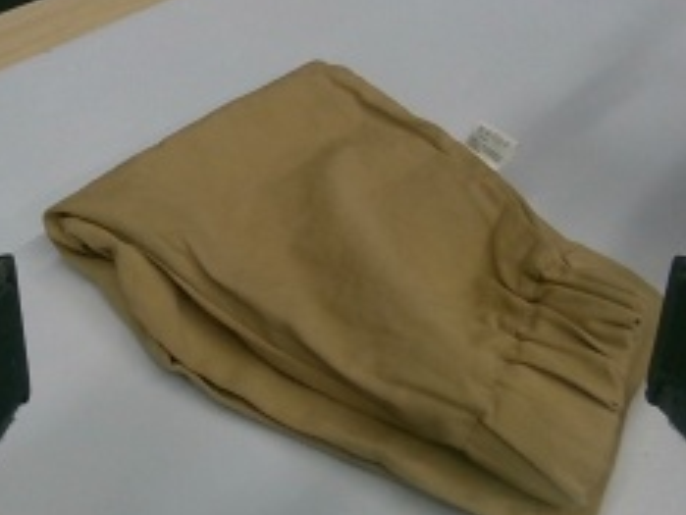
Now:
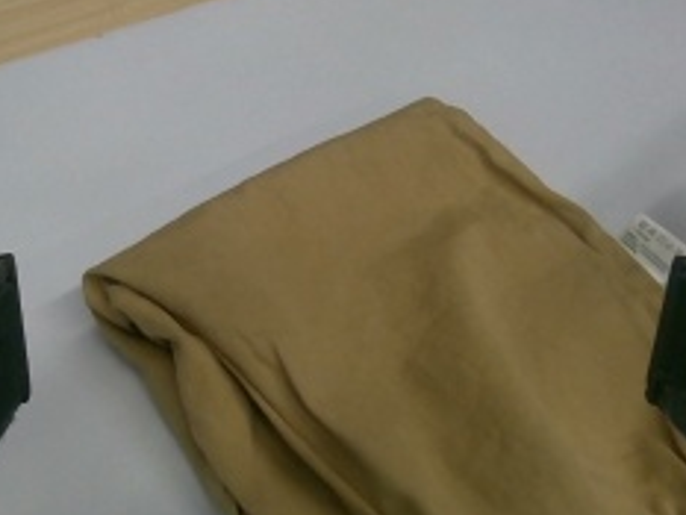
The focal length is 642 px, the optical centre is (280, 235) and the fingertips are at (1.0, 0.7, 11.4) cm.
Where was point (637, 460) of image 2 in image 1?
[475, 294]
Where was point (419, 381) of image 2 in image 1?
[301, 256]
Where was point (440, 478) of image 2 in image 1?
[313, 314]
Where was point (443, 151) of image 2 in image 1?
[325, 99]
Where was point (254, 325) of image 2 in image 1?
[169, 227]
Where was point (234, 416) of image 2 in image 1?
[160, 293]
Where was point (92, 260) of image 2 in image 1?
[49, 204]
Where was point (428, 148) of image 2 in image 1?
[313, 98]
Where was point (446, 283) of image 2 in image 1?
[321, 188]
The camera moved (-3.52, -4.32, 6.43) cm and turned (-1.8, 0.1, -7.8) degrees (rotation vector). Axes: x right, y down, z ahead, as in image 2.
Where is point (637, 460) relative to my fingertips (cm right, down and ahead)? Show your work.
Match in image 1: (475, 294)
Lens distortion: small
Without the rotation = (475, 294) rotated by (1.8, -0.1, 7.8) degrees = (465, 299)
Disparity in x = 465 - 637 = -172 px
Pixels from centre = 465 - 280 = 185 px
Depth = (focal length * move right - pixels from centre * move ahead) / disparity = (642 * (-3.52) - 185 * 6.43) / (-172) = (-2259.84 - 1189.55) / (-172) = -3449.39 / (-172) = 20.1 cm
Right of the camera = (x - centre x) * depth / focal length = (637 - 280) * 20.1 / 642 = 11.2 cm
Down from the camera = (y - centre y) * depth / focal length = (460 - 235) * 20.1 / 642 = 7.0 cm
Offset = (right, down, depth) - fingertips = (11.2, 7.0, 20.1) - (1.0, 0.7, 11.4) = (10.2, 6.3, 8.7) cm
If I closed now, would that point be between the fingertips? no
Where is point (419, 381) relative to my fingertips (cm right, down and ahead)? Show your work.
Match in image 1: (301, 256)
Lens distortion: small
Without the rotation = (301, 256) rotated by (1.8, -0.1, 7.8) degrees = (298, 238)
Disparity in y = 238 - 381 = -143 px
Pixels from centre = 238 - 235 = 3 px
Depth = (focal length * move down - pixels from centre * move ahead) / disparity = (642 * (-4.32) - 3 * 6.43) / (-143) = (-2773.44 - 19.29) / (-143) = -2792.73 / (-143) = 19.5 cm
Right of the camera = (x - centre x) * depth / focal length = (419 - 280) * 19.5 / 642 = 4.2 cm
Down from the camera = (y - centre y) * depth / focal length = (381 - 235) * 19.5 / 642 = 4.4 cm
Offset = (right, down, depth) - fingertips = (4.2, 4.4, 19.5) - (1.0, 0.7, 11.4) = (3.2, 3.7, 8.1) cm
If I closed now, would that point be between the fingertips? no
